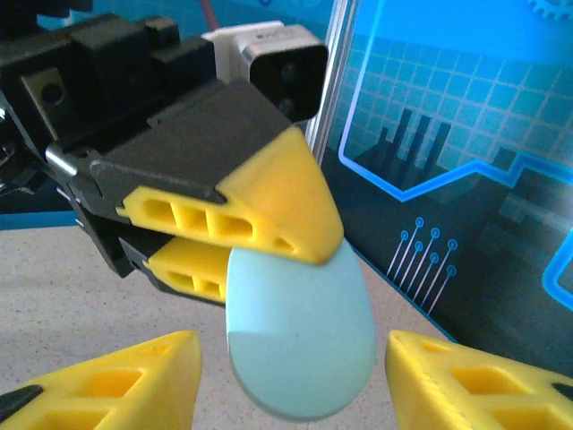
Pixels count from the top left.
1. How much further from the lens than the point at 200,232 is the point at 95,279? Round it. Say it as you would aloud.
Sixteen inches.
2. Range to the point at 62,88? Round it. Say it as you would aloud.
Four inches.
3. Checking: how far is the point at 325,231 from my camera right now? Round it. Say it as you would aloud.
Four inches.
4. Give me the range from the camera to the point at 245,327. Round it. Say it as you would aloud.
Four inches.
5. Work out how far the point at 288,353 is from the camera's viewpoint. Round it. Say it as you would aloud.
Three inches.
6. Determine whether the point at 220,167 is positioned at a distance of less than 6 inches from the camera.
Yes.
